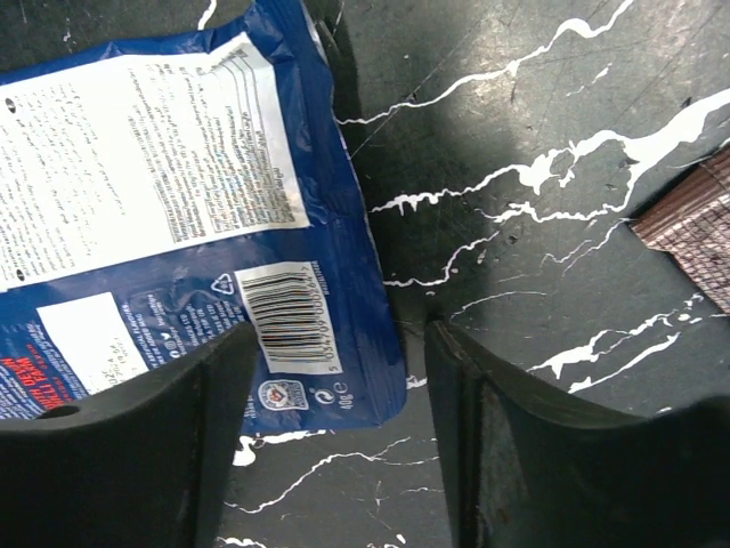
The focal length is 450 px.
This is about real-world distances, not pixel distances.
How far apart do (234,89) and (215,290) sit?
0.06m

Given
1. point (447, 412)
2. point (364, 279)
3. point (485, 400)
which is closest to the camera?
point (485, 400)

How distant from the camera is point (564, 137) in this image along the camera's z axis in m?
0.12

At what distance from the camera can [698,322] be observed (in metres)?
0.14

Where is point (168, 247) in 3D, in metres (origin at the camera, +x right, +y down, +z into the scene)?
(-0.060, -0.009, 0.135)

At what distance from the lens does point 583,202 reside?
0.422ft

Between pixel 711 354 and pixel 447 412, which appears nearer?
pixel 447 412

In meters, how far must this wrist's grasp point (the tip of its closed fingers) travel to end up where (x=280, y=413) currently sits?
0.04

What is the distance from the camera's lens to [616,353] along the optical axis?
14.9cm

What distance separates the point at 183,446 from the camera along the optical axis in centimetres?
8.2

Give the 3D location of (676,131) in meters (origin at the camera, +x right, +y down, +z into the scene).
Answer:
(0.083, -0.039, 0.118)

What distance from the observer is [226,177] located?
0.408 ft

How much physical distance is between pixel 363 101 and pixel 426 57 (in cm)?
2.0

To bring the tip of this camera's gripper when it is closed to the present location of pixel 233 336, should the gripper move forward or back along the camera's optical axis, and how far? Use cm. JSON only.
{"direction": "back", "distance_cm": 2.7}

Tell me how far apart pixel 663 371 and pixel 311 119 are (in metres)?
0.14

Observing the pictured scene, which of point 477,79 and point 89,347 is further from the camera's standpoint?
point 89,347

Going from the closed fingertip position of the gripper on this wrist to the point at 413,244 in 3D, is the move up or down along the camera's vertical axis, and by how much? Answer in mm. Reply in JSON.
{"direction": "up", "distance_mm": 27}

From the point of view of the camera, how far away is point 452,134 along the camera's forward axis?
0.12 meters

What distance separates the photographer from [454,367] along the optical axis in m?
0.10

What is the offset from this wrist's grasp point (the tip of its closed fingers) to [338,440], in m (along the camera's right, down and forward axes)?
(-0.003, 0.048, 0.029)

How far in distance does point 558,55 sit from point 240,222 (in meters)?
0.10

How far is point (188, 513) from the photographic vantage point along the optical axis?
8.2cm

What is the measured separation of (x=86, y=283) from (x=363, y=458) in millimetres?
120

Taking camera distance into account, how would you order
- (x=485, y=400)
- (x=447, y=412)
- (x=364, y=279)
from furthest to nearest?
(x=364, y=279)
(x=447, y=412)
(x=485, y=400)

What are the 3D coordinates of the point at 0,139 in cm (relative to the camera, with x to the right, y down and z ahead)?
(-10.2, -3.9, 12.4)

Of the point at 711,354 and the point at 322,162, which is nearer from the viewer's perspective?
the point at 322,162
